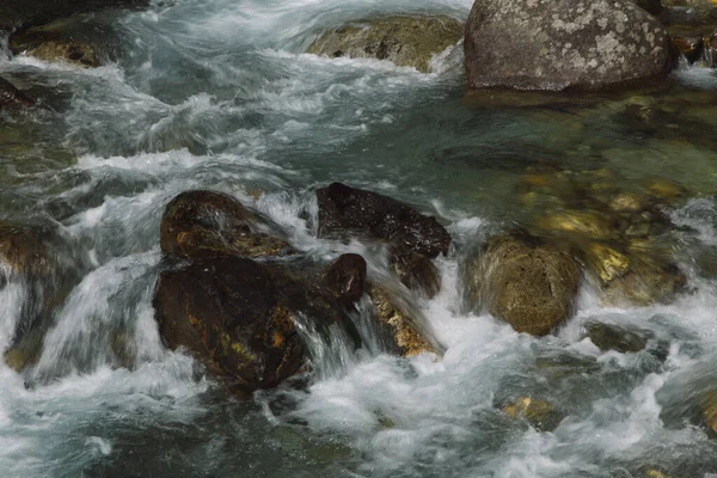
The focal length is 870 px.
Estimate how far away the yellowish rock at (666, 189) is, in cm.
748.6
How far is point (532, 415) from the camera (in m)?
5.312
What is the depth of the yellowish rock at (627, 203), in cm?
728.9
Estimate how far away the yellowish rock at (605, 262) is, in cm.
655.9
